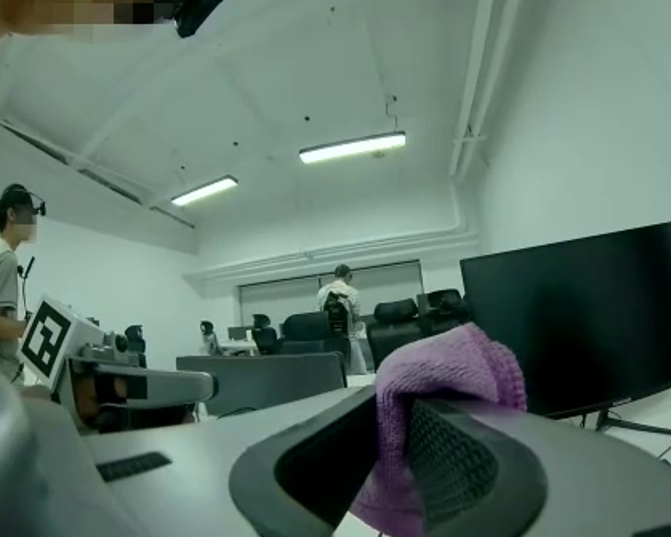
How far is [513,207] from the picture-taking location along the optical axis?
7.071 ft

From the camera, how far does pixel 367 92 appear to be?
2.419 meters

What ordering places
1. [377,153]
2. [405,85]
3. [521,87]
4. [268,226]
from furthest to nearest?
[268,226] → [377,153] → [405,85] → [521,87]

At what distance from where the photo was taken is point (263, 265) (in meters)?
4.263

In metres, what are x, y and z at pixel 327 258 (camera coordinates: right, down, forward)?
(-0.138, -0.161, 4.081)

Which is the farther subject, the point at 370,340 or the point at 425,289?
the point at 425,289

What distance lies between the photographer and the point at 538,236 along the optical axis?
5.617 feet

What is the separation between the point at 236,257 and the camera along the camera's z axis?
481.9cm

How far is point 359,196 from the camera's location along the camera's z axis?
4060 mm

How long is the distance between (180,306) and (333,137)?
4230 mm

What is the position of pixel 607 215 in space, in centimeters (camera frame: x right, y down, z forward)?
(153.4, -32.3, 83.0)

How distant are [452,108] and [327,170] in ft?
7.034

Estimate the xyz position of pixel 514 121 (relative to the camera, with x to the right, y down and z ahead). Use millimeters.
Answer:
(1657, -1471, 1710)

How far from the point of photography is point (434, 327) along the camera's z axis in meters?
1.957

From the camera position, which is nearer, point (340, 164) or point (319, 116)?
point (319, 116)

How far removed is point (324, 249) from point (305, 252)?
12.45 inches

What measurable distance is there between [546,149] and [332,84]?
7.391ft

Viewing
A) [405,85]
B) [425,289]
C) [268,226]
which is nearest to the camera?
[405,85]

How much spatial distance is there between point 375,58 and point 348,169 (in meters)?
1.960

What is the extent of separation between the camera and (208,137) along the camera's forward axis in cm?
304.7

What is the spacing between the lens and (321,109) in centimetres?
271.4

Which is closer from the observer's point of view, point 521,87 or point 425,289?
point 521,87

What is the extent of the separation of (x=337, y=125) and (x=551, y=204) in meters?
2.681
